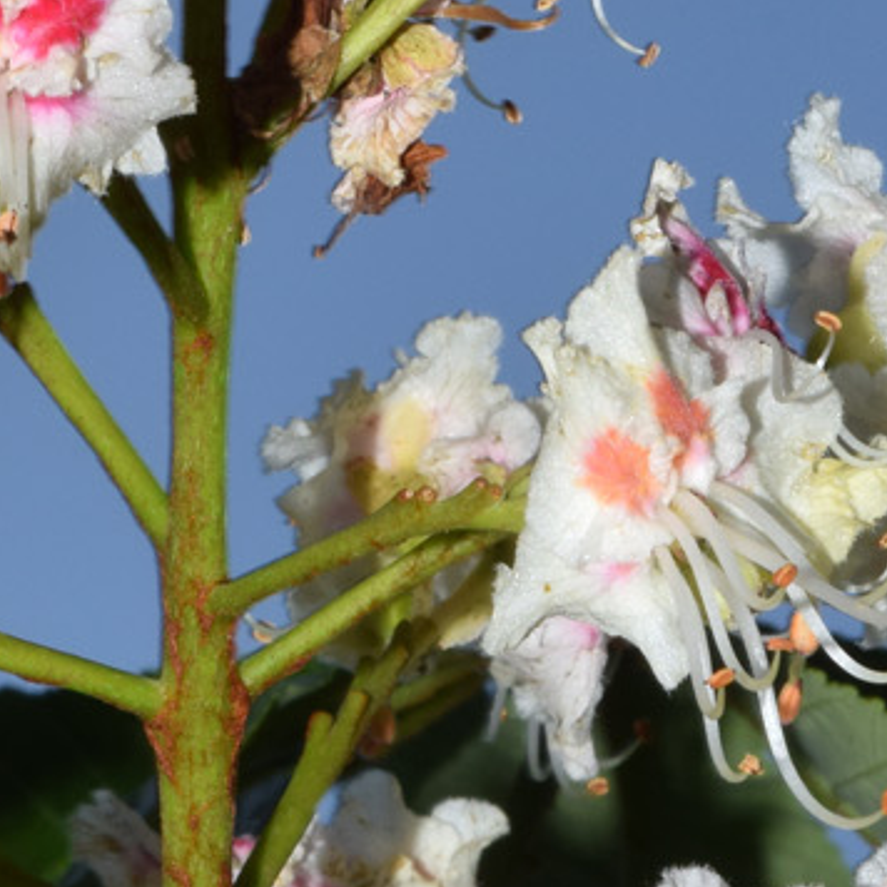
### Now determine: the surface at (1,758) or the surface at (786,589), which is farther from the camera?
The surface at (1,758)

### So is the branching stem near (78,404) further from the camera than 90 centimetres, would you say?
No

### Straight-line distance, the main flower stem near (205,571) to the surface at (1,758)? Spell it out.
Thirteen centimetres

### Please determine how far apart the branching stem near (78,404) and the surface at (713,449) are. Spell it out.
Five centimetres

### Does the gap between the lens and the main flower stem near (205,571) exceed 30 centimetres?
Yes

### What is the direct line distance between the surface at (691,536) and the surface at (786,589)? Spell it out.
One centimetre

